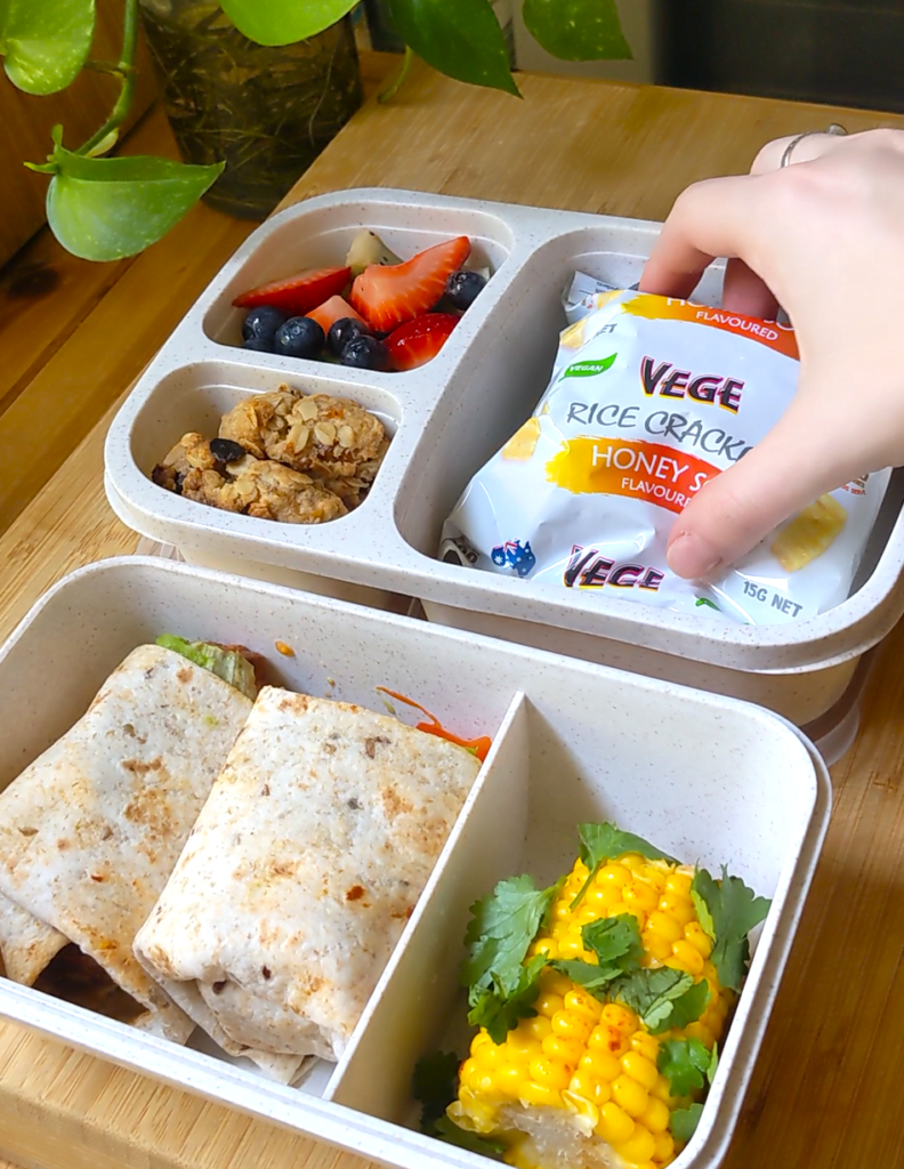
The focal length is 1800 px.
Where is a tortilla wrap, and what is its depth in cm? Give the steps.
Location: (303, 873)
Endpoints: (219, 1041), (384, 716)
Span in the image = √((384 - 219)² + (1041 - 716)²) = 364 px
Physical span ≈ 8.1 cm
Distance from the camera = focal length × physical span / span in the image = 1800 × 8.1 / 364 = 40.1 cm
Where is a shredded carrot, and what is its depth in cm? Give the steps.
Location: (441, 730)
Endpoints: (377, 687), (486, 754)
Span in the image = √((486 - 377)² + (754 - 687)²) = 128 px
Physical span ≈ 3.1 cm
Distance from the camera = focal length × physical span / span in the image = 1800 × 3.1 / 128 = 43.6 cm
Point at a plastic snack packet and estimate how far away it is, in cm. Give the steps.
Location: (651, 468)
Endpoints: (503, 446), (882, 496)
Span in the image = √((882 - 503)² + (496 - 446)²) = 382 px
Physical span ≈ 9.7 cm
Distance from the camera = focal length × physical span / span in the image = 1800 × 9.7 / 382 = 45.7 cm
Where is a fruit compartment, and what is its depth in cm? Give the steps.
Location: (333, 243)
Endpoints: (219, 290), (511, 232)
Span in the image = √((511 - 219)² + (290 - 232)²) = 298 px
Physical span ≈ 9.1 cm
Distance from the camera = focal length × physical span / span in the image = 1800 × 9.1 / 298 = 55.0 cm
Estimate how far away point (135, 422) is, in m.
0.486
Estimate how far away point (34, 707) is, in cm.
44.5
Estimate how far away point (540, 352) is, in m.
0.535
